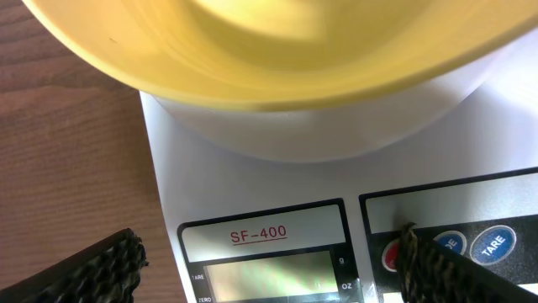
In the plane normal to the approach direction, the tool must move to align with the buttons at [492, 244] by 3.0in to the right and 0.1in up.
The buttons at [492, 244] sit 3.6in from the camera.
